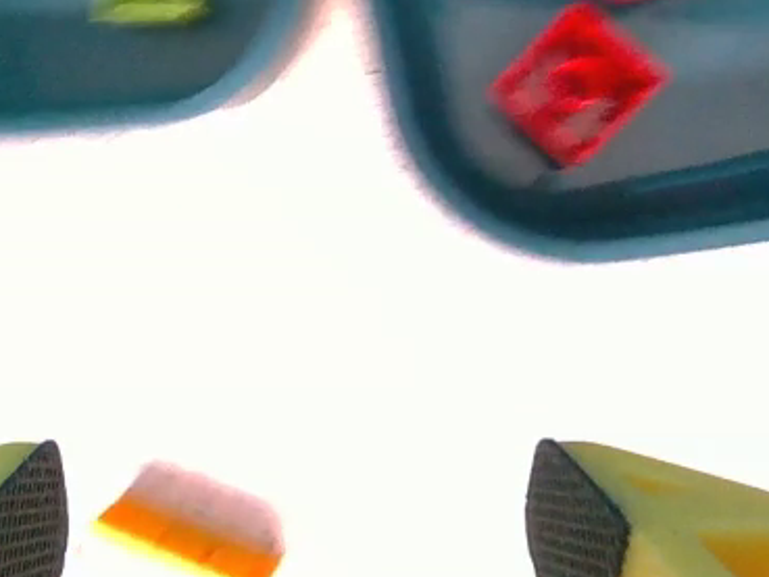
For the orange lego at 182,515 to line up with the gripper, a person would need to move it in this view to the right.
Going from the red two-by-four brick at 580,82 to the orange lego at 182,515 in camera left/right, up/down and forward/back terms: 118 mm to the left, 148 mm down and 71 mm forward.
